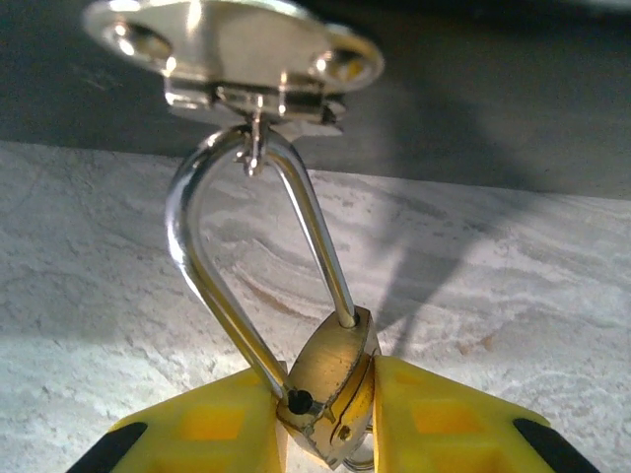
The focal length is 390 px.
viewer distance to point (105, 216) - 104 millimeters
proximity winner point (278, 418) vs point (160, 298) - point (278, 418)
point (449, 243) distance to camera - 112 millimeters
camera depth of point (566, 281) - 115 millimeters
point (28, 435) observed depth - 104 millimeters
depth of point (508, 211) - 113 millimeters
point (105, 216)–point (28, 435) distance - 63 millimeters
